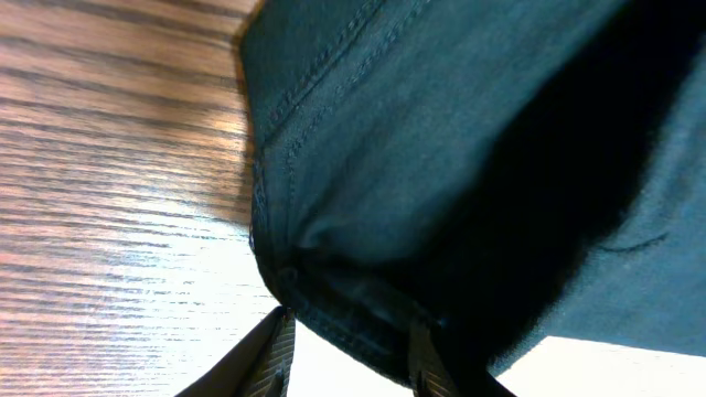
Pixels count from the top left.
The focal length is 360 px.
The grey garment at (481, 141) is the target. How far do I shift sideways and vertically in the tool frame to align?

Right 39 millimeters and up 41 millimeters.

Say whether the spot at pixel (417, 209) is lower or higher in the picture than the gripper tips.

Higher.

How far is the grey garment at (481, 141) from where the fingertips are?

65 millimeters.

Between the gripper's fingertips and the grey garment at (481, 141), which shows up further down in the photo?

The gripper's fingertips.

